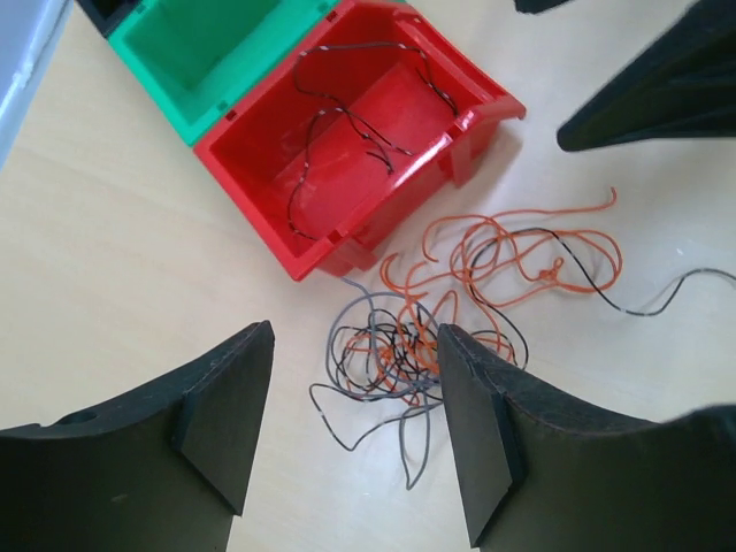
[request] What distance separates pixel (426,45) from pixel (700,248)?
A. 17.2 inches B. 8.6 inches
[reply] B. 8.6 inches
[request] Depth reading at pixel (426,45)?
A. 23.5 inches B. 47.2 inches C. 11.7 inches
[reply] C. 11.7 inches
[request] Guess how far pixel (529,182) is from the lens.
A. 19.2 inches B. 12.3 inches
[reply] B. 12.3 inches
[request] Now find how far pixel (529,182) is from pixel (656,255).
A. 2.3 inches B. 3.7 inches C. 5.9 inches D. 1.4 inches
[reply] B. 3.7 inches
